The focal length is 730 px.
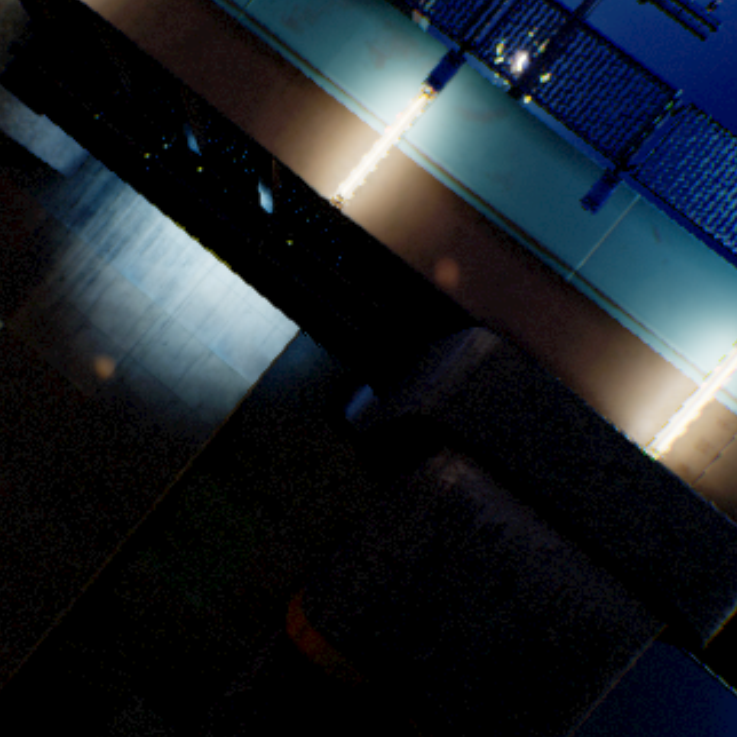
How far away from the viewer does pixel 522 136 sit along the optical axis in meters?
9.83

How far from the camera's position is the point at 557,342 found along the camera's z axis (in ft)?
32.7

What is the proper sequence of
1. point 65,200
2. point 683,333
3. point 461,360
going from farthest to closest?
point 65,200, point 683,333, point 461,360

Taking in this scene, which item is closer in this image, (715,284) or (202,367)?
(715,284)

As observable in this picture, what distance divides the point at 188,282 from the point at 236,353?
2215 millimetres

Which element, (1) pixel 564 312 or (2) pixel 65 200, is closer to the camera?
(1) pixel 564 312

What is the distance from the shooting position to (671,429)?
9.94 m

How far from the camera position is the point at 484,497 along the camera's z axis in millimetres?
9166

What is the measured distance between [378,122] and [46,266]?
11.9 metres

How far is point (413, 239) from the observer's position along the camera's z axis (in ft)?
32.1

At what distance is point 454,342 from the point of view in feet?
34.5

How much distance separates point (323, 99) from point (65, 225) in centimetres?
1110

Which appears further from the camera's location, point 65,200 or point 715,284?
point 65,200

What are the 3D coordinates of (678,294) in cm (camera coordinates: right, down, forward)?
(383, -99, 1001)

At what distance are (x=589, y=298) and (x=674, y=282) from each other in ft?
3.45

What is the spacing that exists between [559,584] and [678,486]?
1774 mm

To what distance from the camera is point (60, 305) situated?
18.0 meters

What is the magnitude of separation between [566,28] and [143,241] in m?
11.6

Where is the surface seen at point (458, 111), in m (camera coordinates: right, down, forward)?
(1.13, -3.42, 9.77)

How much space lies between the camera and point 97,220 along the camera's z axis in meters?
18.1

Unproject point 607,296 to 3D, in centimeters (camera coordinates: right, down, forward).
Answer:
(297, -97, 995)

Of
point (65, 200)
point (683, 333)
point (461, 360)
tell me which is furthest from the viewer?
point (65, 200)
